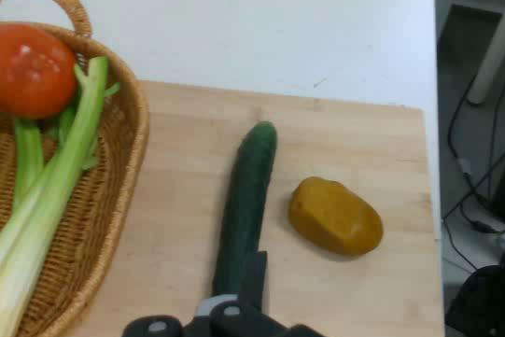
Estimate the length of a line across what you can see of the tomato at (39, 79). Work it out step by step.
True span: about 8.3 cm
Edges: (39, 28), (39, 119)
Span in the image = 119 - 28 = 91 px
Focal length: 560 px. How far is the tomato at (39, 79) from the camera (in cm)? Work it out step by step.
Depth = focal length * true span / span in the image = 560 * 8.3 / 91 = 51.1 cm
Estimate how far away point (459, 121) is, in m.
1.781
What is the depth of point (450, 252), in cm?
151.5
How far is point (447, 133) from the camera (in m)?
1.752
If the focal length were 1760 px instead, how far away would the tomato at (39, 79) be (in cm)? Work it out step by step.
Depth = focal length * true span / span in the image = 1760 * 8.3 / 91 = 160.5 cm
